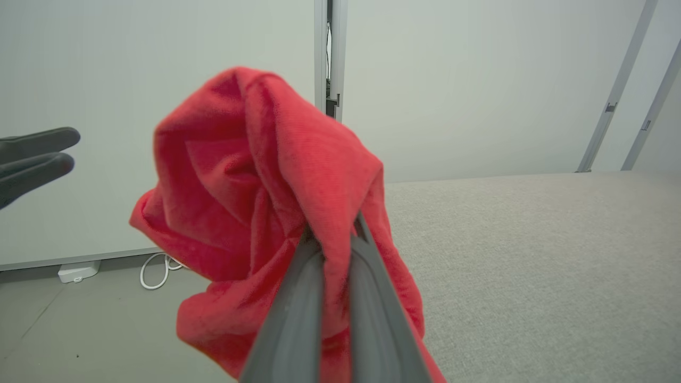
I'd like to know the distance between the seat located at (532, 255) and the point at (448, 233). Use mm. 105
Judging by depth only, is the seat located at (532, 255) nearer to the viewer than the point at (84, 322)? Yes
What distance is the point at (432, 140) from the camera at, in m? 0.834
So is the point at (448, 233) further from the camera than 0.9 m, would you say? No
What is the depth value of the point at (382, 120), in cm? 76.1
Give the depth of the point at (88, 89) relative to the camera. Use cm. 54.8
